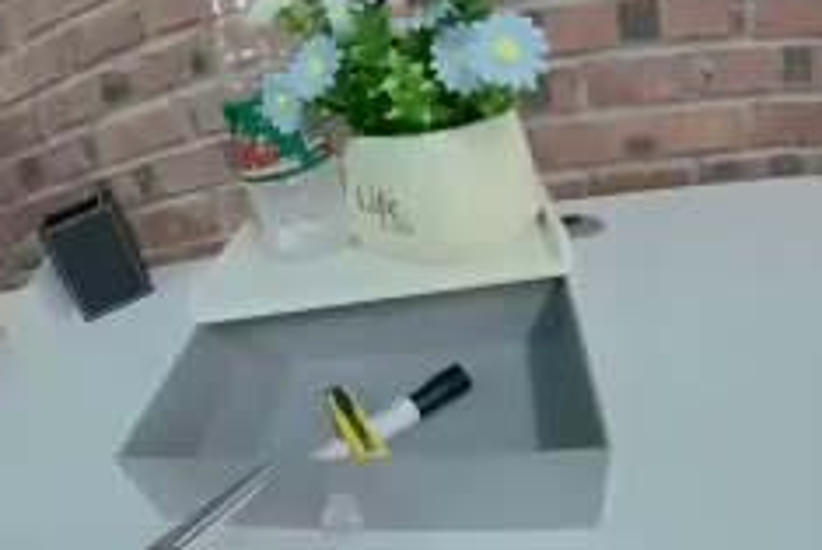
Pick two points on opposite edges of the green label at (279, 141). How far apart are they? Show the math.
True span ≈ 6.2 cm
Edges: (232, 141), (327, 141)
Apparent span = 327 − 232 = 95 px
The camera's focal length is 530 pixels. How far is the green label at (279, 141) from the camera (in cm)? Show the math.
Depth = focal length × true span / apparent span = 530 × 6.2 / 95 = 34.6 cm
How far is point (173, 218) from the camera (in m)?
0.64
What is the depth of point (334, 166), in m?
0.35
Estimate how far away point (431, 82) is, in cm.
25.4
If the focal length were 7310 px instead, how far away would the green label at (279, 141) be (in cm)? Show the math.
Depth = focal length × true span / apparent span = 7310 × 6.2 / 95 = 477.1 cm
